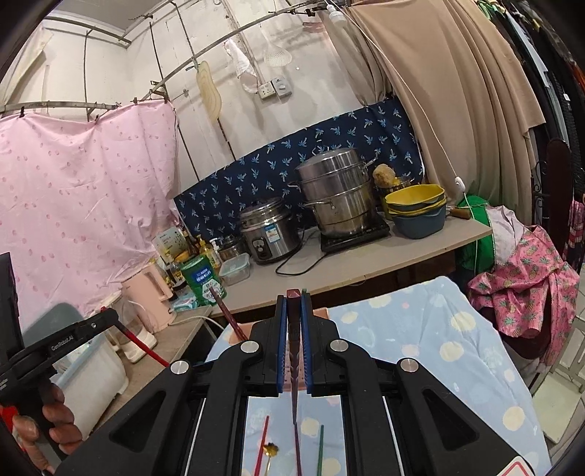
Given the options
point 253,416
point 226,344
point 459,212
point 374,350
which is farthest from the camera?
point 459,212

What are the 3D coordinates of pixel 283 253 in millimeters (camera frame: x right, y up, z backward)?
(-49, -33, -1018)

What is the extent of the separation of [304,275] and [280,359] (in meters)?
0.741

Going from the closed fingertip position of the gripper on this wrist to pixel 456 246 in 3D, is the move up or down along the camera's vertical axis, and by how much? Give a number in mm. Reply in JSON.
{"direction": "up", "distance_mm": 35}

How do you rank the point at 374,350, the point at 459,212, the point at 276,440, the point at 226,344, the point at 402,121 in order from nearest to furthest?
the point at 276,440 → the point at 374,350 → the point at 226,344 → the point at 459,212 → the point at 402,121

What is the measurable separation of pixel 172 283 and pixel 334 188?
88.7 centimetres

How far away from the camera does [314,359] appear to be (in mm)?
72

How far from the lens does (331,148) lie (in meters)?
1.083

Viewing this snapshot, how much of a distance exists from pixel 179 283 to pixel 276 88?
3.846 ft

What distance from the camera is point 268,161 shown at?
113.7cm

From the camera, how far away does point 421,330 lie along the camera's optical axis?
1.330 ft

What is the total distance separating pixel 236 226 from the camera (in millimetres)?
1335

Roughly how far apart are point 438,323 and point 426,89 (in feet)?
3.324

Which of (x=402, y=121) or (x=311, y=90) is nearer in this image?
(x=402, y=121)

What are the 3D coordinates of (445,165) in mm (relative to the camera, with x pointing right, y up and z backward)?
(740, 393, -877)

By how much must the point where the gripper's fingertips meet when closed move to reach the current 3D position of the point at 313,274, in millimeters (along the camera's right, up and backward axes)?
(68, -63, -664)

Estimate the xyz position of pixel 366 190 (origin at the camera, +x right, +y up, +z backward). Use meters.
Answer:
(0.278, 0.211, -0.822)

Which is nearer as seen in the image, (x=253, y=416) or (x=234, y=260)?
(x=253, y=416)

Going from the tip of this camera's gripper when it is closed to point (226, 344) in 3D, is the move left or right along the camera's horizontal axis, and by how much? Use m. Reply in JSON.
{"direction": "left", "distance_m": 0.198}

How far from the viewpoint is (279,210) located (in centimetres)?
101.0

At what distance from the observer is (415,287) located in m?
0.541

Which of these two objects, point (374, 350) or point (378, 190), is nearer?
point (374, 350)

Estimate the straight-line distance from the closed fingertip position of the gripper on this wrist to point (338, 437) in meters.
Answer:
0.309

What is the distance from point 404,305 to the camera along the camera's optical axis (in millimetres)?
501

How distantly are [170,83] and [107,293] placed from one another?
1.367 metres

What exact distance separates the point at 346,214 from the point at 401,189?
32.4cm

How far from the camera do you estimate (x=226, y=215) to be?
1.306 m
